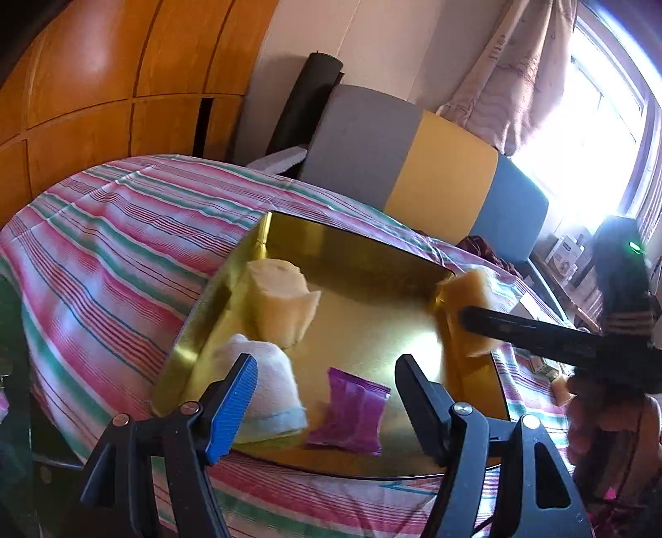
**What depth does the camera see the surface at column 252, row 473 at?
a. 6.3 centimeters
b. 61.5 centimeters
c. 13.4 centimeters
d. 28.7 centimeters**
c

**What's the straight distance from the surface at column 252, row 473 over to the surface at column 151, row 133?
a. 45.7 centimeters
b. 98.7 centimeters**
b

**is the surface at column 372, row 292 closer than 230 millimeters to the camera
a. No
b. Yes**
a

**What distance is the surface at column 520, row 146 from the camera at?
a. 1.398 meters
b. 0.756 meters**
b

